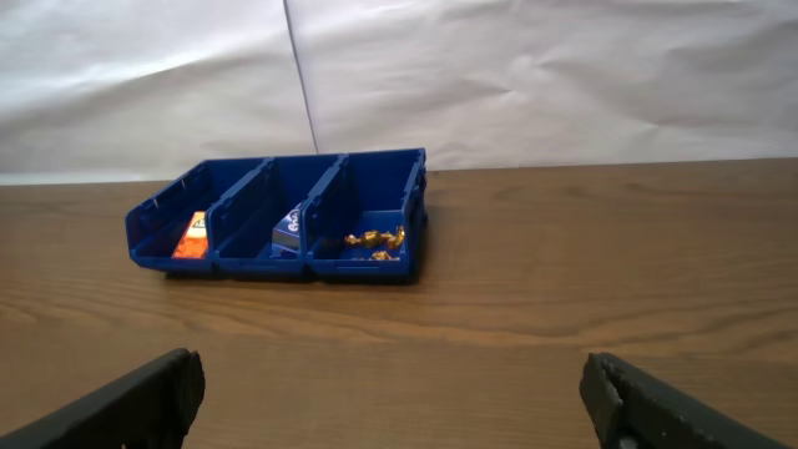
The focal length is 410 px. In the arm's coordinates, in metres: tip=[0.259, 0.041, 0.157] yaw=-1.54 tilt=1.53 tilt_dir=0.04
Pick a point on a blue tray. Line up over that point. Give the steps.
Blue tray: at (355, 191)
Spot straight below the gripper: below the picture
Offset right in the picture ≈ -0.074 m
Offset up in the picture ≈ 0.376 m
Picture right, in the arm's axes = (cos(yaw), sin(yaw)) = (cos(-1.54), sin(-1.54)) = (0.031, -1.000)
Picture up, in the arm's axes = (-sin(yaw), cos(yaw)) = (1.000, 0.031)
Move = offset right × picture right + offset up × picture up = -0.074 × (0.031, -1.000) + 0.376 × (1.000, 0.031) = (0.374, 0.086) m
Goal = tip + move = (0.259, 0.041) + (0.374, 0.086) = (0.633, 0.127) m
Length of the move = √(0.374² + 0.086²) = 0.384 m
Lined up already (within 0.02 m)? 0.384 ≥ 0.02, so no
